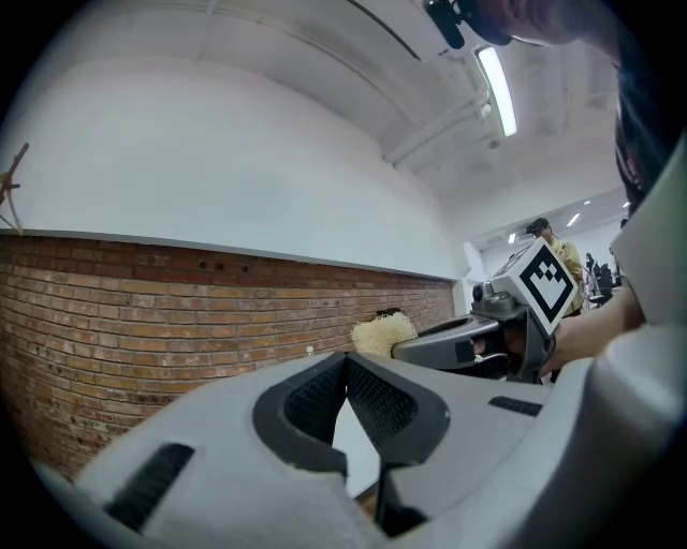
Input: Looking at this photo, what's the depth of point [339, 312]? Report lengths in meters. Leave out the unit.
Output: 1.006
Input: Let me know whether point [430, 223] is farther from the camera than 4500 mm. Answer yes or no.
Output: No
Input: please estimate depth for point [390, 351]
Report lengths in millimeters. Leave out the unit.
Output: 152
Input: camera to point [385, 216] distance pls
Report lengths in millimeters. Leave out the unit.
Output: 1355
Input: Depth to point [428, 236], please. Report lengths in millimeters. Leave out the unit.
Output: 1935
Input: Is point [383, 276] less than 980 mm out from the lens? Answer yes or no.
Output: No
